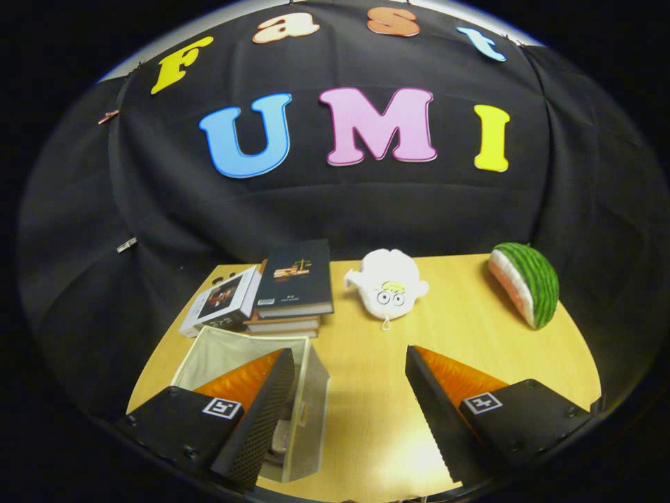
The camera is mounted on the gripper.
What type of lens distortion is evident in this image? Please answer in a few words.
Fisheye (barrel) distortion

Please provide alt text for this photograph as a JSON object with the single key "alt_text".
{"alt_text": "A wide-angle view past two gripper fingers of a wooden table holding books, a fabric bin, a white plush toy and a watermelon-slice plush, with colourful letters on a black curtain behind."}

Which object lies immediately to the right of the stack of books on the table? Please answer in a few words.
A white plush toy with a face

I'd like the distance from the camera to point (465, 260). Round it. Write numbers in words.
Twenty-seven inches

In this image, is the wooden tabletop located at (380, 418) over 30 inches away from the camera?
No

